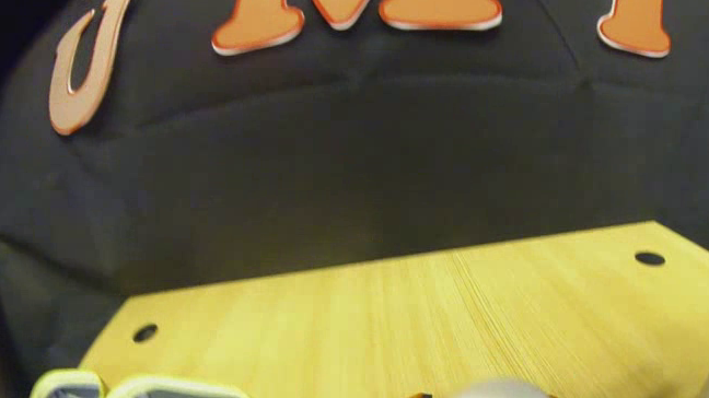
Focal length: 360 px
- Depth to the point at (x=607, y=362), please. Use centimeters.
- 25.3 cm
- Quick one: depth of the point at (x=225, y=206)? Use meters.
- 0.563 m
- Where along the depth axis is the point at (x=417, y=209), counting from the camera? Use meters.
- 0.563 m
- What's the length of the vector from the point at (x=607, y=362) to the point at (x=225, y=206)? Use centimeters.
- 59.4 cm
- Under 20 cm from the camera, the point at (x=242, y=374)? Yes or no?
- no
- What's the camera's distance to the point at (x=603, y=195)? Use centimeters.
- 54.3 cm
